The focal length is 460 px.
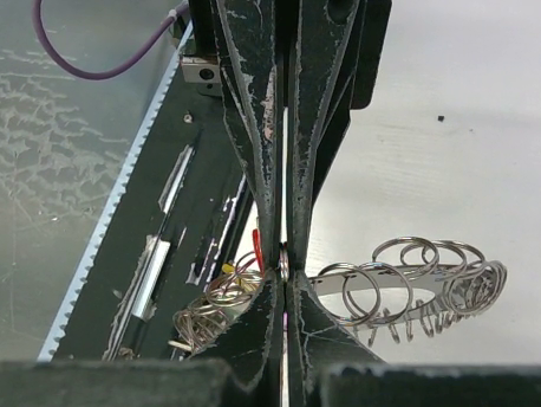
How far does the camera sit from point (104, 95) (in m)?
0.510

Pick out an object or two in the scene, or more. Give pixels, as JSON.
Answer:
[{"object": "ring", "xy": [417, 278]}]

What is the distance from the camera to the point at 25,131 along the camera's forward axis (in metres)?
0.509

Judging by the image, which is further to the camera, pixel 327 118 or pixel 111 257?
pixel 111 257

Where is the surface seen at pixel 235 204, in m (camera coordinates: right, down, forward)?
(-0.031, 0.001, 0.420)

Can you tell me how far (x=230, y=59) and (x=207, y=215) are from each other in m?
0.290

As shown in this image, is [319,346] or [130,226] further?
[130,226]

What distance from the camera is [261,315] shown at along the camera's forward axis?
3.96 inches

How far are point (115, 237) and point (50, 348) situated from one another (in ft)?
0.356

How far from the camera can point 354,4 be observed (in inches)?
5.15

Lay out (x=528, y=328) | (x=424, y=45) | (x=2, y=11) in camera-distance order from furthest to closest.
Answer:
(x=2, y=11)
(x=424, y=45)
(x=528, y=328)

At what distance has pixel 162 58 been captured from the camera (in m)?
0.517

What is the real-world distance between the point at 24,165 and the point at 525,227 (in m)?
0.480

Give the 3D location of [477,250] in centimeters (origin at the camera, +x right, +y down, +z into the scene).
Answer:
(16.4, 3.7, 35.4)

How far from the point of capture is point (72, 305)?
1.337ft

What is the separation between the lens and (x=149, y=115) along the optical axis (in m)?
0.483

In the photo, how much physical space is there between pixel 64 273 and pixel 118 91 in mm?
204

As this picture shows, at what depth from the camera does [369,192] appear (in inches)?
15.71
